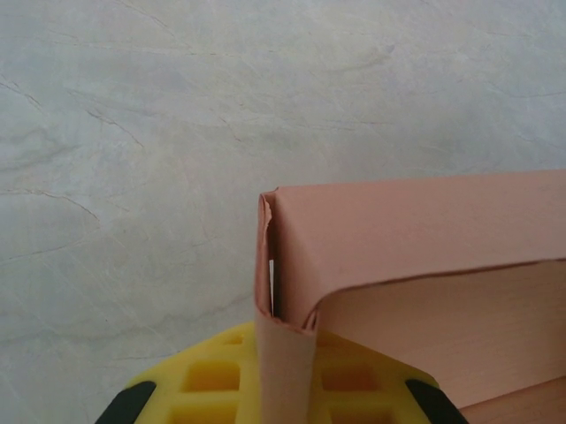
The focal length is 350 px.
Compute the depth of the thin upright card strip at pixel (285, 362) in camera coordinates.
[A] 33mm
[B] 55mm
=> [B] 55mm
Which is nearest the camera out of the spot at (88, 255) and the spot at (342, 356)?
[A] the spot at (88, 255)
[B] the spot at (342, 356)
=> [B] the spot at (342, 356)
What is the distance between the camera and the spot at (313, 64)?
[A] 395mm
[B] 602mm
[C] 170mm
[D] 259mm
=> [D] 259mm
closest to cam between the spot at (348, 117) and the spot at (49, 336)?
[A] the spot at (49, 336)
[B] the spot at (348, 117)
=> [A] the spot at (49, 336)
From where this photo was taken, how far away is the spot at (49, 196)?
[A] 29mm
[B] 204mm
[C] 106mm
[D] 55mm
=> [B] 204mm
